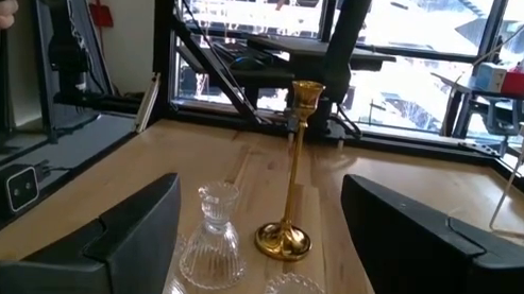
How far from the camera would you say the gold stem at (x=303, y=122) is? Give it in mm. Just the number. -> 352
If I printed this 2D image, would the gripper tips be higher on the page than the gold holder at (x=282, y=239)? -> yes
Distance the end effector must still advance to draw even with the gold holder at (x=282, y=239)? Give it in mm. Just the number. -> 227
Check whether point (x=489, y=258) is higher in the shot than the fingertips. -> no
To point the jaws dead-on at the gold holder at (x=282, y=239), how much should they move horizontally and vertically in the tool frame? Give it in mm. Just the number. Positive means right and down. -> (42, 201)
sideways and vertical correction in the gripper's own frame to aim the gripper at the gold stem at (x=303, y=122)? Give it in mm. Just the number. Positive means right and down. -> (58, 62)
